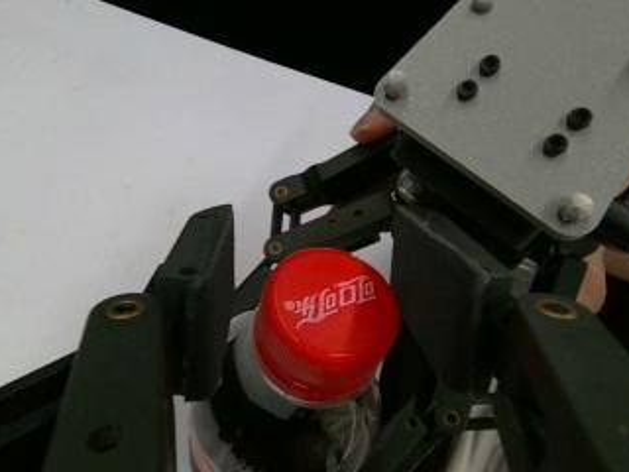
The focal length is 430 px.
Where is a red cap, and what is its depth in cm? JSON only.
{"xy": [327, 321], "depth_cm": 8.6}
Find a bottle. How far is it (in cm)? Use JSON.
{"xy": [289, 417], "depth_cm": 11.2}
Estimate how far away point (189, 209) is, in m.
0.331
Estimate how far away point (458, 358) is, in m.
0.080
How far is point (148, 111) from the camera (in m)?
0.390
